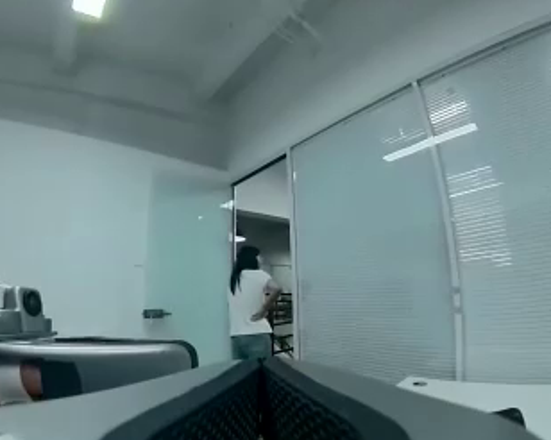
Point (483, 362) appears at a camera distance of one hundred centimetres.
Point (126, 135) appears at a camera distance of two hundred fifty-five centimetres.
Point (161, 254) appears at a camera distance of two hundred forty-eight centimetres.
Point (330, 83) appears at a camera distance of two hundred nine centimetres.
